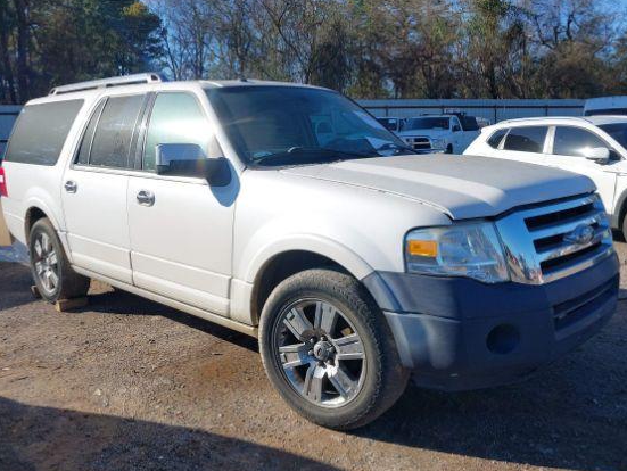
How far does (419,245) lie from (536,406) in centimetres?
144

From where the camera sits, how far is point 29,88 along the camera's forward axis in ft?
121

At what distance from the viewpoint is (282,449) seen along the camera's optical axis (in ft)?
10.9

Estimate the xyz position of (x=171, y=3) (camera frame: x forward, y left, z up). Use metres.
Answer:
(40.66, 8.99, 14.63)

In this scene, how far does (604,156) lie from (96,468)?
7.06m

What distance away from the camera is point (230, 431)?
3517 millimetres

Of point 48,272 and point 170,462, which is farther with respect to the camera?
point 48,272

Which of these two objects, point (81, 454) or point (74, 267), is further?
point (74, 267)

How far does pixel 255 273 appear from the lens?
3682 millimetres

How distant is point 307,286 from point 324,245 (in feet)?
0.83

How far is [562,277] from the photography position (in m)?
3.21

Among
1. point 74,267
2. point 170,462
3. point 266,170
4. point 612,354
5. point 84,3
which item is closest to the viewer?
point 170,462

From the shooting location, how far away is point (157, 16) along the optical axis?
44.9 metres

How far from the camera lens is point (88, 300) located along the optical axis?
19.6 ft

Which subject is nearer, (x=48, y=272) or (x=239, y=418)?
(x=239, y=418)

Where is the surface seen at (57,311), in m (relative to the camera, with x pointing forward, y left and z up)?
(5.80, 2.33, -0.69)

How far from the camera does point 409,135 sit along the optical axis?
18.9 metres

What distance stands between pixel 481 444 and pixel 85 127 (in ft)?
12.6

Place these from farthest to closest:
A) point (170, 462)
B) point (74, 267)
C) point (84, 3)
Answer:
point (84, 3) → point (74, 267) → point (170, 462)

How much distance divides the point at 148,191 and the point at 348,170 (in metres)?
1.49

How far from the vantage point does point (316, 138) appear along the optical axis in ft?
14.3

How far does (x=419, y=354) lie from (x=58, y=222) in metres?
3.64

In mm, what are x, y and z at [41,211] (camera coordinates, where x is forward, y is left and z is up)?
(5791, 2466, 222)
